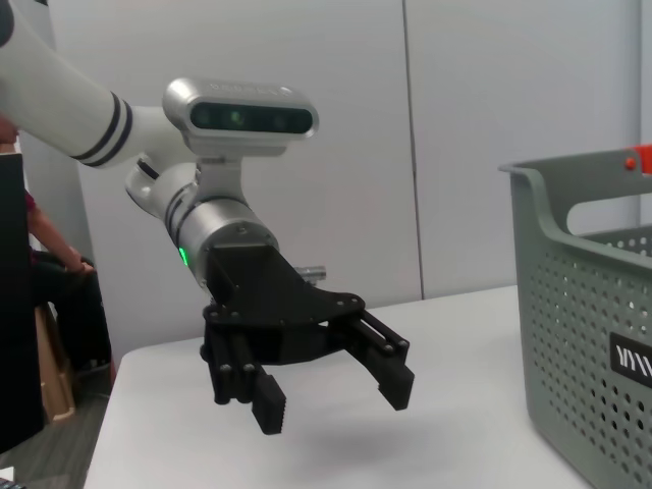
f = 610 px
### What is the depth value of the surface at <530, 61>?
Approx. 777 mm.

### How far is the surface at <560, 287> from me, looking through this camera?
Approx. 384 mm.

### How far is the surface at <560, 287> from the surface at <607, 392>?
Approx. 67 mm.

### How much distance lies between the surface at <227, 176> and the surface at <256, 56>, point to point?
Approx. 328 mm.

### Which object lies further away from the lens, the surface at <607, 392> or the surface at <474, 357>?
The surface at <474, 357>.

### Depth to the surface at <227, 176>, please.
Approx. 460 mm.

